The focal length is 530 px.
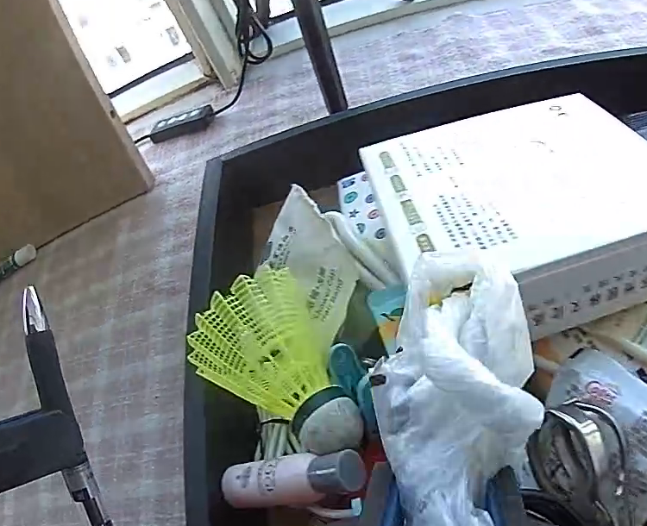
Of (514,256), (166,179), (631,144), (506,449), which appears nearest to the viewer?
(506,449)

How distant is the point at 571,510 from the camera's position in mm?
134

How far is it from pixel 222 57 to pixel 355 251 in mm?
312

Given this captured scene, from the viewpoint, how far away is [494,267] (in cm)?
13.0

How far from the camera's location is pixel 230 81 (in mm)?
478

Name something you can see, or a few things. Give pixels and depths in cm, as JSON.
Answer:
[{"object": "white plastic bag", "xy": [458, 405], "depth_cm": 10.8}, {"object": "shuttlecock", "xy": [268, 353], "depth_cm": 21.2}]

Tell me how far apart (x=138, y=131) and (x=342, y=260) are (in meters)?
0.353

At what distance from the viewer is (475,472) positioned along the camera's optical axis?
0.321ft

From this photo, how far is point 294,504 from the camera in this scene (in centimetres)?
19.0

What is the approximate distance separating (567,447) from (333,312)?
117 millimetres

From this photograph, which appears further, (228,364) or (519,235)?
(228,364)

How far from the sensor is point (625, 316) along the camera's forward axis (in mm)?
175

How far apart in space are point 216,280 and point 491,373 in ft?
0.606

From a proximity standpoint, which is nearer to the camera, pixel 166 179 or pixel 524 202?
pixel 524 202

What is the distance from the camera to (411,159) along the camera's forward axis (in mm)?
227

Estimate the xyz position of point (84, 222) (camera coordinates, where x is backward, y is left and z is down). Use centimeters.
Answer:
(-44.4, 21.7, -4.2)

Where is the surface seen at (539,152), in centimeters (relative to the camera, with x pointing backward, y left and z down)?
(-20.5, -8.7, -4.8)

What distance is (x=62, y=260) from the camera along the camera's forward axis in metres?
0.430
